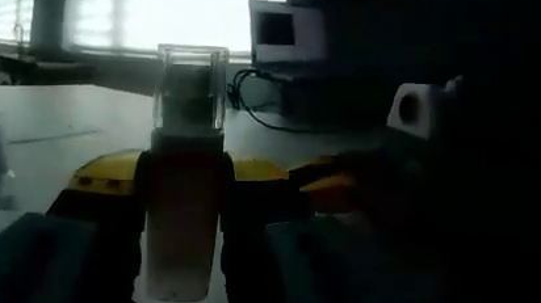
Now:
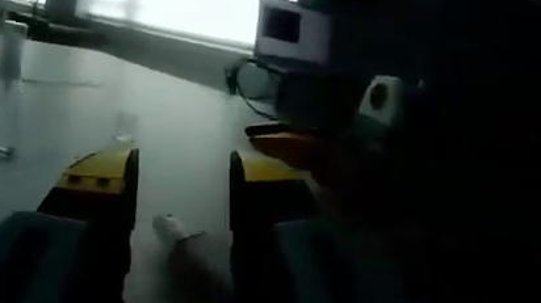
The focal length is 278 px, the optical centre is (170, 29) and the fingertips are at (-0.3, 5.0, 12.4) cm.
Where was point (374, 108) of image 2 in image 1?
[406, 122]
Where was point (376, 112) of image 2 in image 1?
[409, 126]
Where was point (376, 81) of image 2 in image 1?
[403, 91]
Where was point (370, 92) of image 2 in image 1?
[399, 104]
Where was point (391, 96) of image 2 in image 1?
[425, 107]
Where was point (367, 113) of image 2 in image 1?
[397, 127]
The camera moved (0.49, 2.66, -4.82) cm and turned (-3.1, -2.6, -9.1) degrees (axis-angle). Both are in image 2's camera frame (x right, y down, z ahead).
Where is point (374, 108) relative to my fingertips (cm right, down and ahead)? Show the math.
Match in image 1: (406, 122)
Lens distortion: too large to triangulate
Estimated depth ≈ 22.1 cm
Right of the camera ≈ 21.1 cm
Down from the camera ≈ 8.2 cm
From the fingertips = (right, down, depth) - fingertips = (21.1, 8.2, 22.1) - (-0.3, 5.0, 12.4) = (21.4, 3.2, 9.7) cm
Would closing now pinch that exact spot? no
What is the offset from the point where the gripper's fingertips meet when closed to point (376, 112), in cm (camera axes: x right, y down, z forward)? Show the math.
Match in image 1: (409, 126)
Lens distortion: too large to triangulate
Estimated depth ≈ 21.7 cm
Right of the camera ≈ 21.0 cm
Down from the camera ≈ 8.5 cm
From the fingertips = (right, down, depth) - fingertips = (21.0, 8.5, 21.7) - (-0.3, 5.0, 12.4) = (21.3, 3.5, 9.3) cm
Would closing now pinch that exact spot? no
